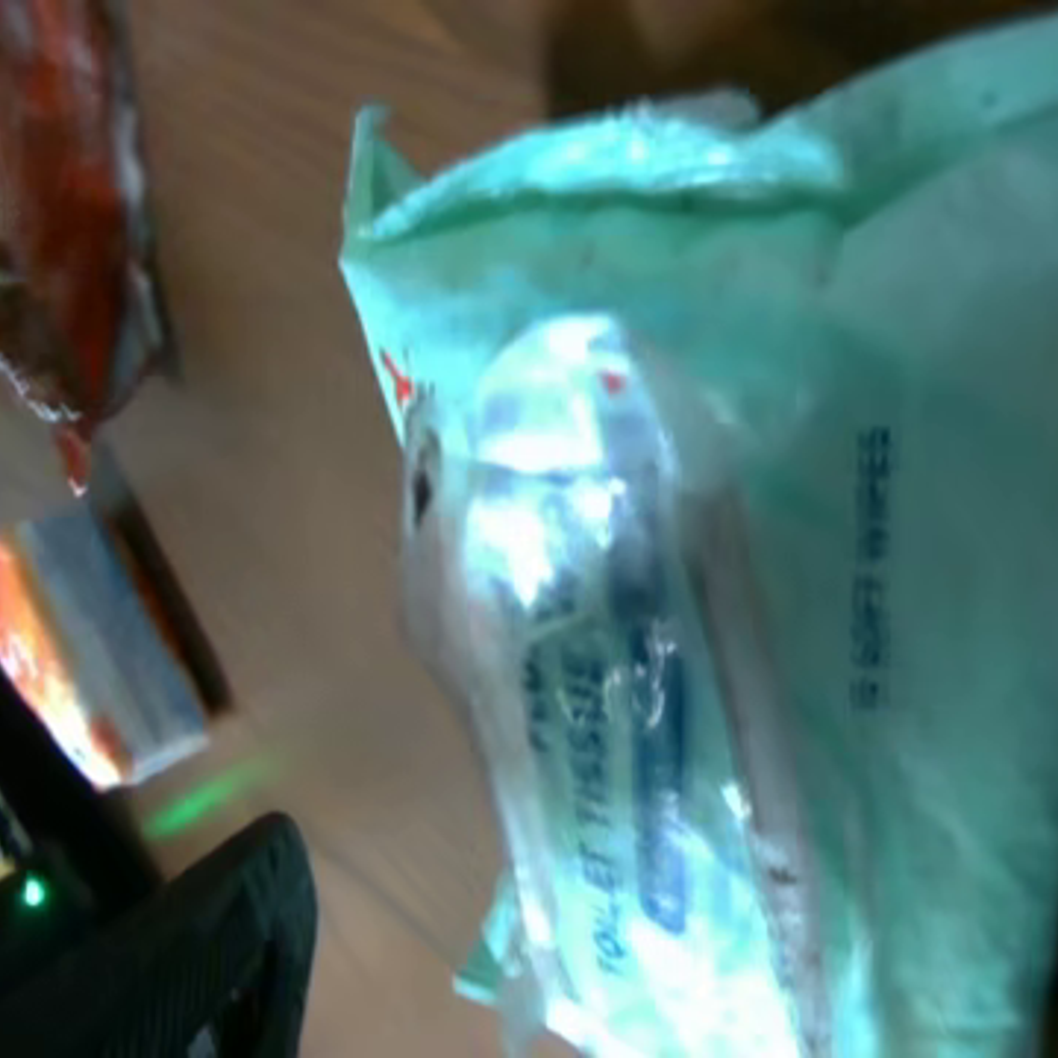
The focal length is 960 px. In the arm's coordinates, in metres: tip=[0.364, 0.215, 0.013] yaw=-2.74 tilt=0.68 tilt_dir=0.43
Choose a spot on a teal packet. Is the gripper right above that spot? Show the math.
Teal packet: pixel (768, 348)
Going straight down, the gripper lands at: (644, 875)
Error right in the picture ≈ 0.010 m
Error up in the picture ≈ 0.055 m
Picture right, in the arm's axes = (cos(yaw), sin(yaw)) = (cos(-2.74), sin(-2.74)) = (-0.920, -0.391)
Picture up, in the arm's axes = (-sin(yaw), cos(yaw)) = (0.391, -0.920)
Move = error right * picture right + error up * picture up = 0.010 * (-0.920, -0.391) + 0.055 * (0.391, -0.920) = (0.012, -0.055) m
Target = tip + move = (0.364, 0.215) + (0.012, -0.055) = (0.376, 0.160) m
Length of the move = sqrt(0.012^2 + (-0.055)^2) = 0.056 m
Lined up (within 0.02 m)? 0.056 >= 0.02, so no
